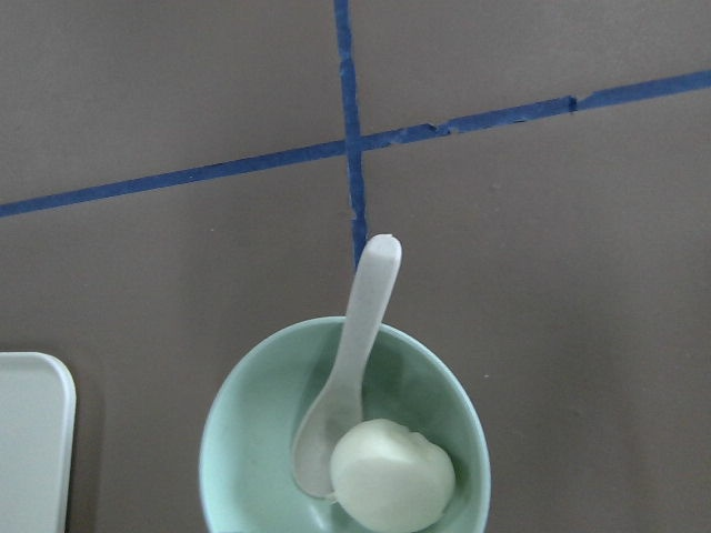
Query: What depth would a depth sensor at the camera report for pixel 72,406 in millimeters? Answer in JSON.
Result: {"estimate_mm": 342}
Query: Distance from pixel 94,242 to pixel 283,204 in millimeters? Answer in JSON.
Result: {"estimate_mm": 144}
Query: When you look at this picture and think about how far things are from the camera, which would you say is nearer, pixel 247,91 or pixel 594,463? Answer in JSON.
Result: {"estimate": "pixel 594,463"}
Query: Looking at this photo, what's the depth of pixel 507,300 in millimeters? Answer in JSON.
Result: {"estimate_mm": 280}
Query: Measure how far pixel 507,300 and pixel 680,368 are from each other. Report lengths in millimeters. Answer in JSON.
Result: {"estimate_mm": 88}
